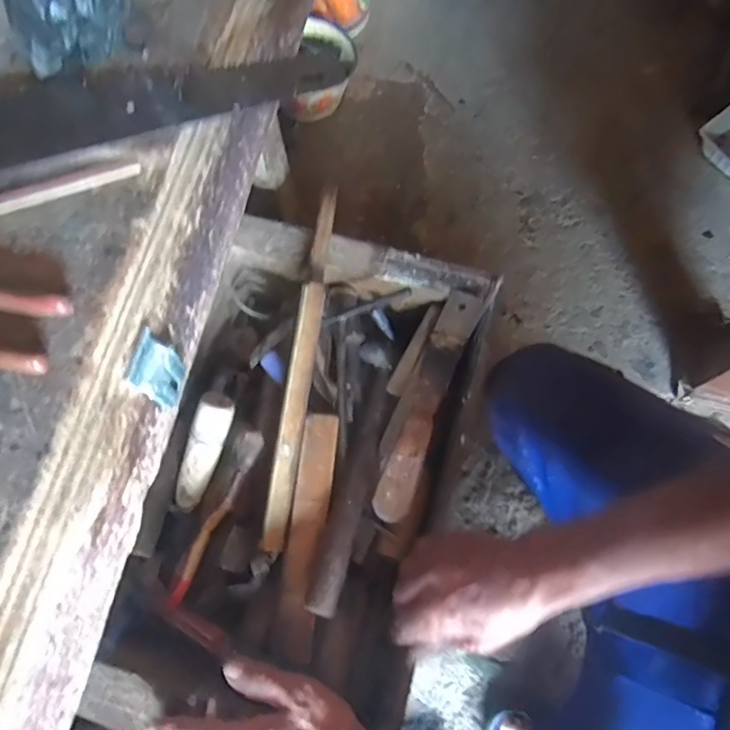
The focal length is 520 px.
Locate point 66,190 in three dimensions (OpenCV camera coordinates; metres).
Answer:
(-0.201, -0.117, 0.351)

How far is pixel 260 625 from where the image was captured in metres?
0.53

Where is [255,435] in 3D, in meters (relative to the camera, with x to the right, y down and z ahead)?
(-0.113, 0.072, 0.538)

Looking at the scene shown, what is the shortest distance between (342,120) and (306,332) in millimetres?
609

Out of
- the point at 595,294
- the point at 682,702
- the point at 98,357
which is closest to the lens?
the point at 98,357

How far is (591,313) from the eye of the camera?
799 mm

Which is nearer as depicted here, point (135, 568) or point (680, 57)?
point (135, 568)

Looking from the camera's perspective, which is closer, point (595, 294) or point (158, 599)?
point (158, 599)

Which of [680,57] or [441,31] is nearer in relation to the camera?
[680,57]

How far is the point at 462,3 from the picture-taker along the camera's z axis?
1041 millimetres

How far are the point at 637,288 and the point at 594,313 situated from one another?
8.1 centimetres

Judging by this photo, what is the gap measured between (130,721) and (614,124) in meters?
1.22

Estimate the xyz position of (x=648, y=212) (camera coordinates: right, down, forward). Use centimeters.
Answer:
(47.5, -25.5, 87.2)

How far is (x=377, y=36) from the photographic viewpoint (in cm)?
93.6

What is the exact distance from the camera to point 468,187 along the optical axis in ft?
2.90

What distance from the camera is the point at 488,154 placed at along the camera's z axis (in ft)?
2.92

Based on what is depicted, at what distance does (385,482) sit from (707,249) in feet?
2.29

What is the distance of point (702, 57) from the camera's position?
89.9 centimetres

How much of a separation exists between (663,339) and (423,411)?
0.48 meters

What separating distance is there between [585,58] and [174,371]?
1.07m

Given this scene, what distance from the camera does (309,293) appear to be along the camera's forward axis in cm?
54.3

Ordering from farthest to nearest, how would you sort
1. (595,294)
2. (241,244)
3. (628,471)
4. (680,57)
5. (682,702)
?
1. (680,57)
2. (595,294)
3. (241,244)
4. (628,471)
5. (682,702)

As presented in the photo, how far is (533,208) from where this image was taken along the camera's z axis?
2.834ft
